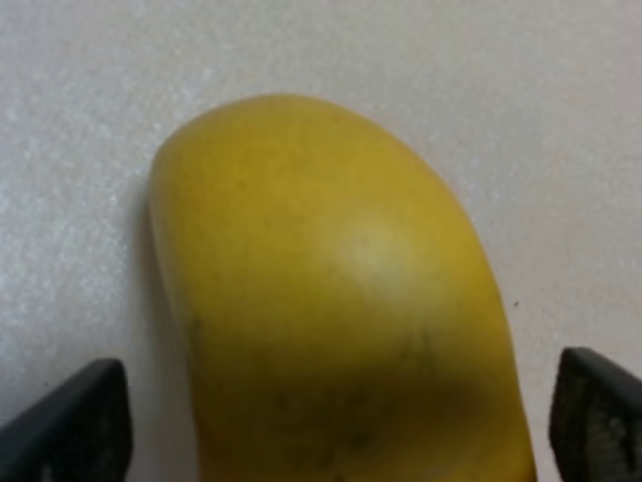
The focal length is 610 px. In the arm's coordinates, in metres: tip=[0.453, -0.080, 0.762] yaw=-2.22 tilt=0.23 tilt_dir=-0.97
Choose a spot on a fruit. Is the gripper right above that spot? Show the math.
Fruit: at (331, 302)
Spot straight below the gripper: (335, 395)
Error right in the picture ≈ -0.006 m
Error up in the picture ≈ 0.027 m
Picture right, in the arm's axes = (cos(yaw), sin(yaw)) = (cos(-2.22), sin(-2.22)) = (-0.605, -0.797)
Picture up, in the arm's axes = (-sin(yaw), cos(yaw)) = (0.797, -0.605)
Move = error right · picture right + error up · picture up = -0.006 · (-0.605, -0.797) + 0.027 · (0.797, -0.605) = (0.025, -0.012) m
Goal = tip + move = (0.453, -0.080) + (0.025, -0.012) = (0.478, -0.092) m
Length of the move = √(0.025² + (-0.012)²) = 0.028 m
Lined up (within 0.02 m)? 0.028 ≥ 0.02, so no
